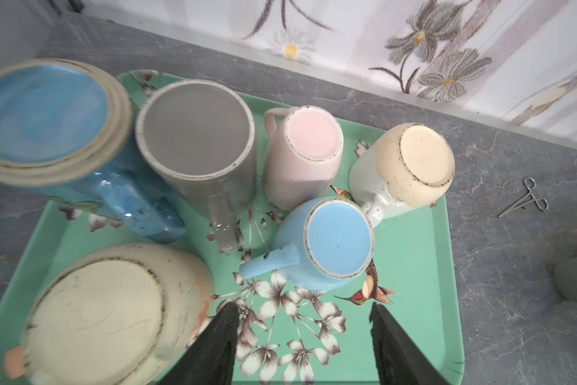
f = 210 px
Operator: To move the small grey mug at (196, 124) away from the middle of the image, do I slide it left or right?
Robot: Left.
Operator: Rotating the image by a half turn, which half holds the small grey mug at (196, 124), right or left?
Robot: Right.
